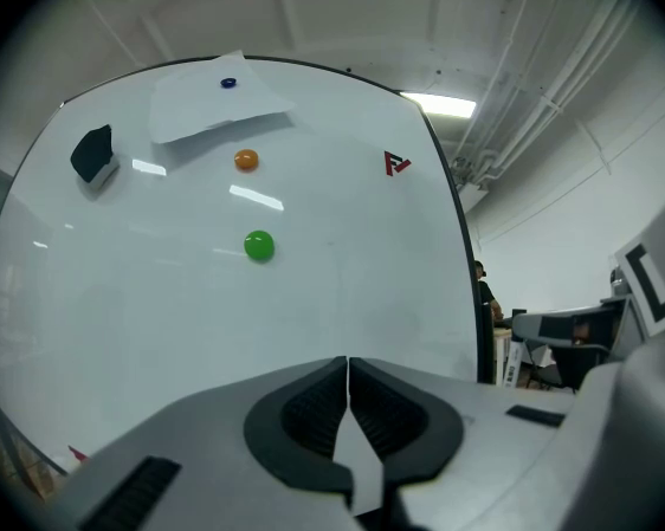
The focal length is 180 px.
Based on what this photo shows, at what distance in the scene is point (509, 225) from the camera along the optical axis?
2254mm

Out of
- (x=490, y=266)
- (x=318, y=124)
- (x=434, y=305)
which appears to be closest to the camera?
(x=434, y=305)

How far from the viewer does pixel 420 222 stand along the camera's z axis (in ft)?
0.85

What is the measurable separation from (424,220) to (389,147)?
0.514 feet

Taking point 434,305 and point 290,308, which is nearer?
point 290,308

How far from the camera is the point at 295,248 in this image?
7.76 inches

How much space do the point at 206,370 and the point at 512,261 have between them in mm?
3787

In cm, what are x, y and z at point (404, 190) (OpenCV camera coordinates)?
(11.6, -12.4, 26.7)

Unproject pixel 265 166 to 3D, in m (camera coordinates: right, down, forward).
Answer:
(-0.089, -0.130, 0.212)

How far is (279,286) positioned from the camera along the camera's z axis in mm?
183

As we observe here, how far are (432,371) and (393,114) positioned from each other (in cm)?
52.3

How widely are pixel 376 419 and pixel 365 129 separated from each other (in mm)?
396

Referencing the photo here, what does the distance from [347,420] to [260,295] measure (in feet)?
0.56

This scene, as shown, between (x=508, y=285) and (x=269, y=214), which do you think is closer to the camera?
(x=269, y=214)

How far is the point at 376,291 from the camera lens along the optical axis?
0.693 feet

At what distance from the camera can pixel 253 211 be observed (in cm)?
19.4

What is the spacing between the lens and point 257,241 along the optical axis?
177mm

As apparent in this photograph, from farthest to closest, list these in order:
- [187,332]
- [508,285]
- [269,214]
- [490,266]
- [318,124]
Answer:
[490,266]
[508,285]
[318,124]
[269,214]
[187,332]

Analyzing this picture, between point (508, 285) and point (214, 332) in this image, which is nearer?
point (214, 332)

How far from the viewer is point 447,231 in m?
0.28

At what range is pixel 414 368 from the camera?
200mm

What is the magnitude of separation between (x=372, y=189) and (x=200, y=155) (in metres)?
0.24

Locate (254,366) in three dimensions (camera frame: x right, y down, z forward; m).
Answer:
(-0.078, 0.099, 0.158)
